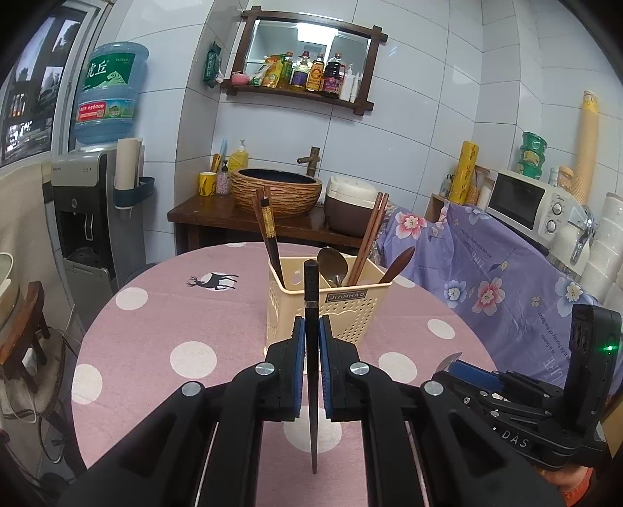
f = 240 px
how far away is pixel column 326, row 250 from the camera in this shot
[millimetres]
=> Around 280mm.
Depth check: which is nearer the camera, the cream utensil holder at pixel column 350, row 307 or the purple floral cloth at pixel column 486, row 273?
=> The cream utensil holder.
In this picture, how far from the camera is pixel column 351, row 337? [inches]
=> Around 12.3in.
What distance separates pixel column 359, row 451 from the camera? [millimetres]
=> Around 214mm.
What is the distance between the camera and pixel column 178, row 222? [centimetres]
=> Around 86.4cm.
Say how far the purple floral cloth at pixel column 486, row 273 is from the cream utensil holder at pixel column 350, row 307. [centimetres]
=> Around 82.4cm.
